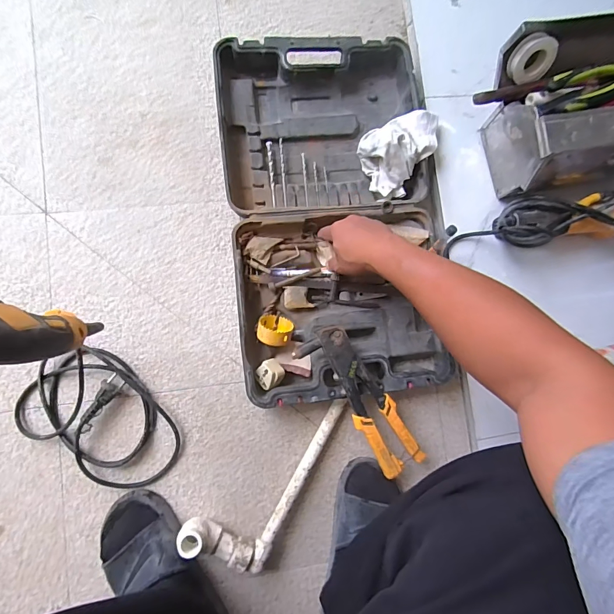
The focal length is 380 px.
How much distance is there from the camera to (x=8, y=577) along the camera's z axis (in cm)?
55.7

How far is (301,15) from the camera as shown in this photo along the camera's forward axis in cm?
71.0

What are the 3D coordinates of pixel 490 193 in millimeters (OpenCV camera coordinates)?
(344, -214, 706)

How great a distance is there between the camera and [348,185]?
0.658 m

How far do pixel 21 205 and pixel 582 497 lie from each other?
2.536ft

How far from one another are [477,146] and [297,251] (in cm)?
40.9

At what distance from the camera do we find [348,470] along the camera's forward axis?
0.609m

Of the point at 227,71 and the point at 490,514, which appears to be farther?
the point at 227,71

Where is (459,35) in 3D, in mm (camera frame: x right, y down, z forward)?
(301, -534, 741)

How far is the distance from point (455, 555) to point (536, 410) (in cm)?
12.9

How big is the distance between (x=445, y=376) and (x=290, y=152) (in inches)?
18.05

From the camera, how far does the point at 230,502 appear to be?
596 mm

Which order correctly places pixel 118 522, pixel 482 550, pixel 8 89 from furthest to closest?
pixel 8 89, pixel 118 522, pixel 482 550

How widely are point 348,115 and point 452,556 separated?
0.658 meters

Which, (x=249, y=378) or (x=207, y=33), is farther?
(x=207, y=33)

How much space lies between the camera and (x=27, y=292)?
23.01 inches

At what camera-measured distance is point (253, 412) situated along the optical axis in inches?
24.15

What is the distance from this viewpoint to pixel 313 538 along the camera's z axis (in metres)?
0.612

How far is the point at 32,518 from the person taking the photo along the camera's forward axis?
0.567m

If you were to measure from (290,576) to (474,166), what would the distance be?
792mm

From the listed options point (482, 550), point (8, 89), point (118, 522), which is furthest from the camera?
point (8, 89)

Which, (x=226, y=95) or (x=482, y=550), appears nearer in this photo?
(x=482, y=550)

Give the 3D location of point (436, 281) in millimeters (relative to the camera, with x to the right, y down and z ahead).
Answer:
(137, -28, 400)
